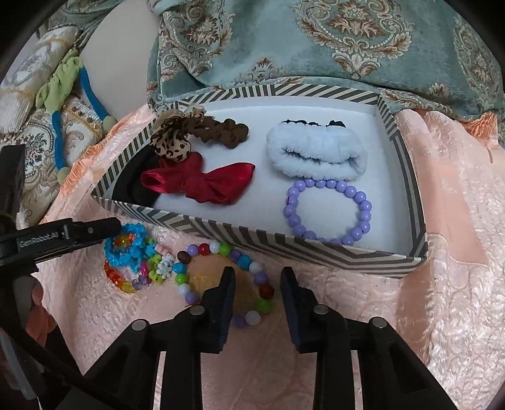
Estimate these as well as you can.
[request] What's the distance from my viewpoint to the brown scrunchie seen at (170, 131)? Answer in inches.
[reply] Approximately 6.9 inches
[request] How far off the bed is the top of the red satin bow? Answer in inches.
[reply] Approximately 1.4 inches
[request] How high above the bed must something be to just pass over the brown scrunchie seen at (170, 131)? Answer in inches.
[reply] Approximately 2.4 inches
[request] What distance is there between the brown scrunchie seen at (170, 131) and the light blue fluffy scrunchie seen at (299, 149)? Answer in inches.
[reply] Approximately 5.4 inches
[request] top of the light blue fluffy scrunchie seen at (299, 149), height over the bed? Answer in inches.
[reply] Approximately 1.5 inches
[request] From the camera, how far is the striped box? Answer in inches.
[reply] Approximately 3.5 inches
